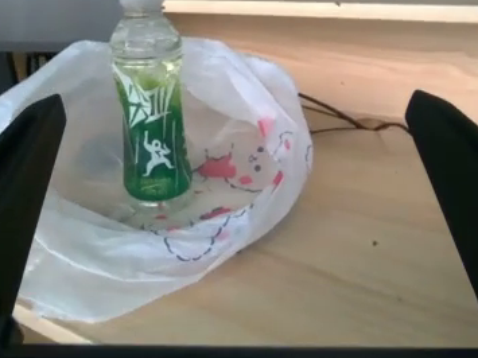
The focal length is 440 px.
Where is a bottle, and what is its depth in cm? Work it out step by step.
Position in the image: (144, 39)
Edge pixels: (117, 92), (181, 87)
Span in pixels = sqrt((181 - 117)**2 + (92 - 87)**2) = 64 px
Real span ~ 6.1 cm
Depth = focal length * real span / span in pixels = 440 * 6.1 / 64 = 41.9 cm
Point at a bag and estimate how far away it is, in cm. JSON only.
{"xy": [115, 257], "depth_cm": 37.1}
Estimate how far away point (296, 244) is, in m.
0.407
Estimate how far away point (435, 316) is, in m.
0.324
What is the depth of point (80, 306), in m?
0.331
